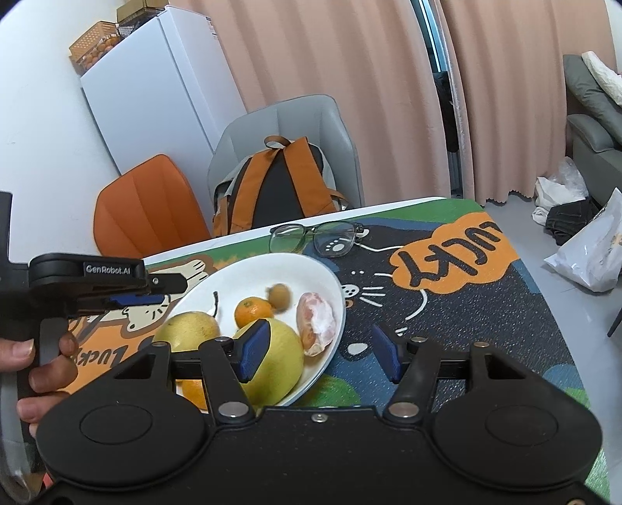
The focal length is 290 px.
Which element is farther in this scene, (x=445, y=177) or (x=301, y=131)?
(x=445, y=177)

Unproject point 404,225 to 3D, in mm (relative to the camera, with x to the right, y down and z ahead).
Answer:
(112, -41, 371)

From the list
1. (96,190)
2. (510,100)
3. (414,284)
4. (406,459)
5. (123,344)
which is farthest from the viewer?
(510,100)

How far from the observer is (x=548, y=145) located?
4.057ft

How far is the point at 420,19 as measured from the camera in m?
1.063

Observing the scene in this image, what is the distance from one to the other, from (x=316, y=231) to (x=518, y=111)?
150.3cm

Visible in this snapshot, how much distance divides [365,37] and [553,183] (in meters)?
1.343

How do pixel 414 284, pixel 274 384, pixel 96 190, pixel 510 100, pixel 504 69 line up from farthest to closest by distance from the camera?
pixel 510 100, pixel 504 69, pixel 96 190, pixel 414 284, pixel 274 384

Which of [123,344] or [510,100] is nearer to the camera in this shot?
[123,344]

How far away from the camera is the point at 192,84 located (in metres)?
0.851

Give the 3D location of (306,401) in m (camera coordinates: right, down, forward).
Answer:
(-0.010, 0.120, 0.218)

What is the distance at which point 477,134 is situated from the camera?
4.136ft

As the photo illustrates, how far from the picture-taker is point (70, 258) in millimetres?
122

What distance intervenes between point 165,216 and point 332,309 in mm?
1011

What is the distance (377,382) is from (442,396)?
57 mm

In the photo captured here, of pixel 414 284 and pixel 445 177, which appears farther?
pixel 445 177

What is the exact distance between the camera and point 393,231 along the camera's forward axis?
36.9 cm

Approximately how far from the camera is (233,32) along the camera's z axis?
1079 millimetres

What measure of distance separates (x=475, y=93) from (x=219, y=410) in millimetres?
1587

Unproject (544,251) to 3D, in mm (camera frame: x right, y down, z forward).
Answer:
(1121, -24, 1123)

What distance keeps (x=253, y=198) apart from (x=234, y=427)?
68.6 cm

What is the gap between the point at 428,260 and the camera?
1.003 ft

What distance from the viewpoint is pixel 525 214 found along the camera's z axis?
54.04 inches
